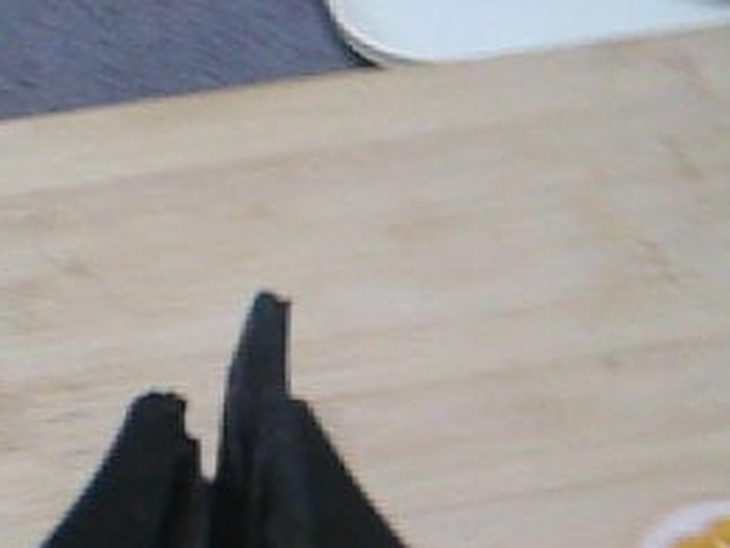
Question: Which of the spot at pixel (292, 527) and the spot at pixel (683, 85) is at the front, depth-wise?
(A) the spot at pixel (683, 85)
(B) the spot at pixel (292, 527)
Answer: (B) the spot at pixel (292, 527)

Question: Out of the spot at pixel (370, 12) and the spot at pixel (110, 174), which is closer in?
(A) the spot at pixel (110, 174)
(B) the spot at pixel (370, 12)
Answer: (A) the spot at pixel (110, 174)

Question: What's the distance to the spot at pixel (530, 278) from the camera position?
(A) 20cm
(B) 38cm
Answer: (B) 38cm

